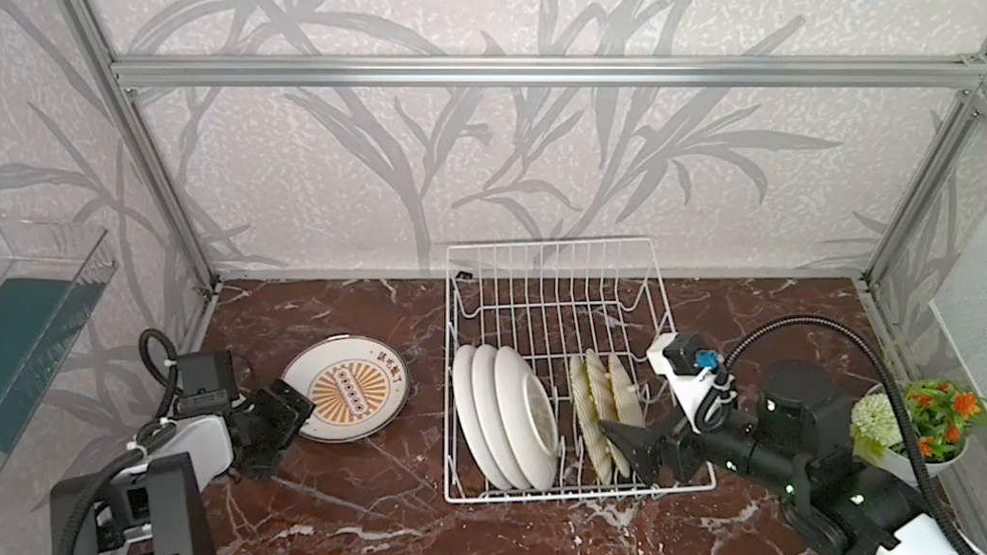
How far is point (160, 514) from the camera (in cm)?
49.9
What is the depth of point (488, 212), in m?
1.184
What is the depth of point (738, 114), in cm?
104.9
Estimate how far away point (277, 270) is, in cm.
127.5
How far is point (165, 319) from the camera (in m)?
1.164
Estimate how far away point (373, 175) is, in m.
1.121
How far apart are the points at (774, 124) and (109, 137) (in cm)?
97.1
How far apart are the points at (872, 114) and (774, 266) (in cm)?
31.2
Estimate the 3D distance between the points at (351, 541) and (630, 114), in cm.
72.5
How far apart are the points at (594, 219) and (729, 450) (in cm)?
62.7
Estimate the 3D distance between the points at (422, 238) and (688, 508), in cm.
62.8
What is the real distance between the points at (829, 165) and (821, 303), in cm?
23.2
